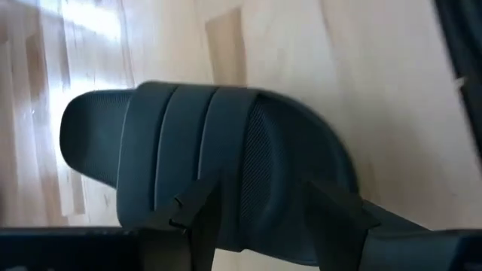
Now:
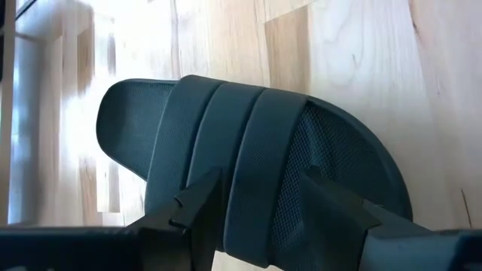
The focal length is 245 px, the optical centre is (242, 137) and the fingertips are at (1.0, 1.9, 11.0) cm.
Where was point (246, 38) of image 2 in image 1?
[190, 38]
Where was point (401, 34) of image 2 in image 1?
[316, 30]
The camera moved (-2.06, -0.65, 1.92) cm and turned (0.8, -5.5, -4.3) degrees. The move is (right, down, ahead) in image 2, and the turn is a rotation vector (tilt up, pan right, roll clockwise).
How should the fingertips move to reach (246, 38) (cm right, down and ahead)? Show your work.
Same point in image 1: (190, 38)
Lens distortion: small
Without the rotation = (190, 38) rotated by (-0.8, 5.5, 4.3) degrees = (222, 41)
Shift in x = 222 - 246 = -24 px
Pixels from centre = 222 - 242 = -20 px
Depth = (focal length · move right - pixels from centre · move ahead) / shift = (245 · (-2.06) - (-20) · 1.92) / (-24) = (-504.7 - (-38.4)) / (-24) = -466.3 / (-24) = 19.4 cm
Right of the camera = (x - centre x) · depth / focal length = (246 - 242) · 19.4 / 245 = 0.3 cm
Down from the camera = (y - centre y) · depth / focal length = (38 - 137) · 19.4 / 245 = -7.8 cm
From the fingertips = (right, down, depth) - fingertips = (0.3, -7.8, 19.4) - (1.0, 1.9, 11.0) = (-0.7, -9.7, 8.4) cm
Would the fingertips close on that exact spot? no
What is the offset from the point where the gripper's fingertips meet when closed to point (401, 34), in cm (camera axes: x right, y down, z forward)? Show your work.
Same point in image 1: (316, 30)
Lens distortion: small
Without the rotation = (316, 30) rotated by (-0.8, 5.5, 4.3) degrees = (350, 37)
Shift in x = 350 - 401 = -51 px
Pixels from centre = 350 - 242 = 108 px
Depth = (focal length · move right - pixels from centre · move ahead) / shift = (245 · (-2.06) - 108 · 1.92) / (-51) = (-504.7 - 207.36) / (-51) = -712.06 / (-51) = 14.0 cm
Right of the camera ≈ 9.2 cm
Down from the camera ≈ -6.0 cm
From the fingertips = (right, down, depth) - fingertips = (9.2, -6.0, 14.0) - (1.0, 1.9, 11.0) = (8.2, -7.9, 3.0) cm
Would the fingertips close on that exact spot? no
